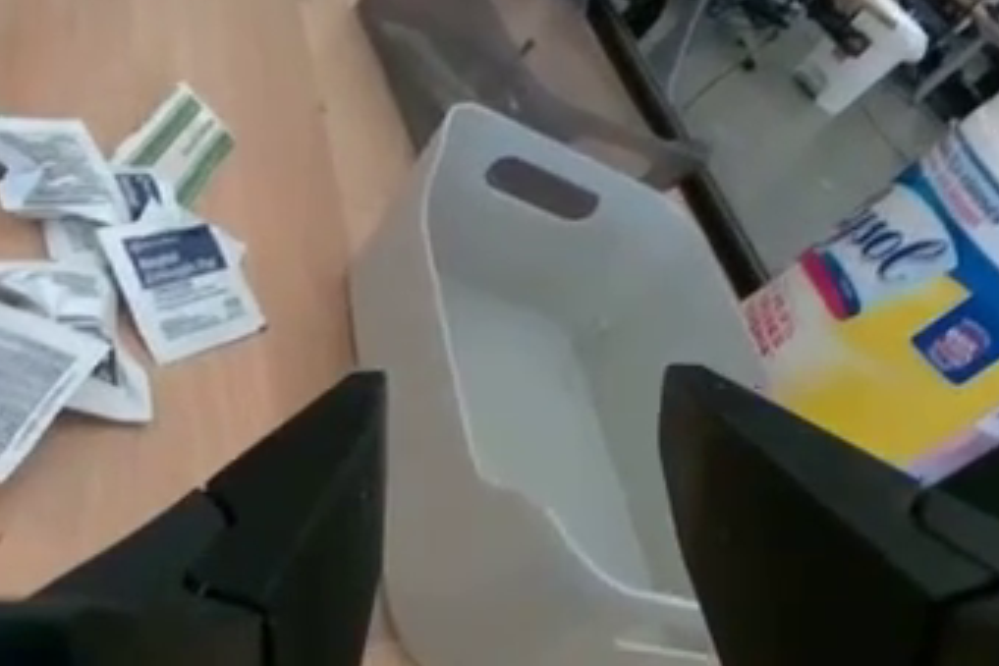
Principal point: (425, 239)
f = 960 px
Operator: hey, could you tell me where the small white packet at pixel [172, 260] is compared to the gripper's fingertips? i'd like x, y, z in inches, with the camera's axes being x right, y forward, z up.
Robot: (-3.8, 8.3, 0.5)
